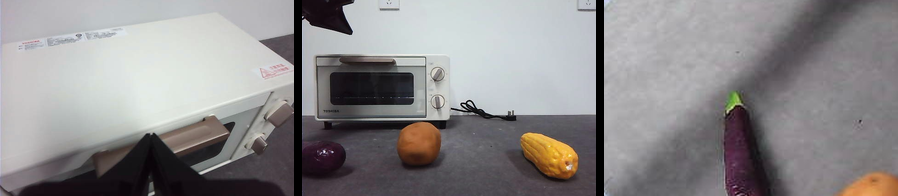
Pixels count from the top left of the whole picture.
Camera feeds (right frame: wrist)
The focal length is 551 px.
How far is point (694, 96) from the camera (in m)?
0.721
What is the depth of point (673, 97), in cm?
73.9
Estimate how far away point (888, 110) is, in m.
0.571
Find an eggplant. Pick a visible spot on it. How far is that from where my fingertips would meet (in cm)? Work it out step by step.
Where the fingertips would meet: at (724, 195), depth ≈ 13.4 cm
Eggplant: at (744, 159), depth ≈ 58.0 cm
Ahead = object depth - fingertip depth = 58.0 - 13.4 = 44.6 cm
Right of the fingertips ≈ 2.0 cm
Down from the fingertips ≈ 4.9 cm
Straight-line distance = sqrt(ahead^2 + right^2 + down^2) = sqrt(44.6^2 + 2.0^2 + 4.9^2) = 44.9 cm
